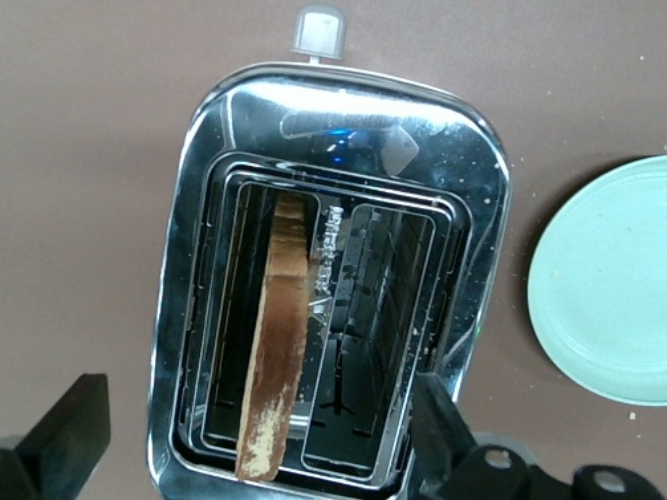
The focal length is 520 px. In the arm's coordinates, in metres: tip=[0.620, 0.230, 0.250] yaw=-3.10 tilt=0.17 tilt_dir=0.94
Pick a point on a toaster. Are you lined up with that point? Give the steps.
Toaster: at (324, 289)
Going straight down, the gripper lands at: (277, 331)
Error right in the picture ~ 0.016 m
Error up in the picture ~ 0.000 m
Picture right, in the arm's axes = (cos(yaw), sin(yaw)) = (cos(-3.10), sin(-3.10)) = (-0.999, -0.042)
Picture up, in the arm's axes = (-sin(yaw), cos(yaw)) = (0.042, -0.999)
Move = error right * picture right + error up * picture up = 0.016 * (-0.999, -0.042) + 0.000 * (0.042, -0.999) = (-0.016, -0.001) m
Goal = tip + move = (0.620, 0.230) + (-0.016, -0.001) = (0.604, 0.229) m
Distance to move = sqrt((-0.016)**2 + (-0.001)**2) = 0.016 m
Lined up (within 0.02 m)? 0.016 < 0.02, so yes
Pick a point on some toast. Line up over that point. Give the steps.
Toast: at (276, 344)
Going straight down, the gripper lands at: (277, 331)
Error right in the picture ~ 0.000 m
Error up in the picture ~ -0.005 m
Picture right, in the arm's axes = (cos(yaw), sin(yaw)) = (cos(-3.10), sin(-3.10)) = (-0.999, -0.042)
Picture up, in the arm's axes = (-sin(yaw), cos(yaw)) = (0.042, -0.999)
Move = error right * picture right + error up * picture up = 0.000 * (-0.999, -0.042) + (-0.005) * (0.042, -0.999) = (0.000, 0.005) m
Goal = tip + move = (0.620, 0.230) + (0.000, 0.005) = (0.620, 0.235) m
Distance to move = sqrt(0.000**2 + 0.005**2) = 0.005 m
Lined up before the move (within 0.02 m)? 0.005 < 0.02, so yes
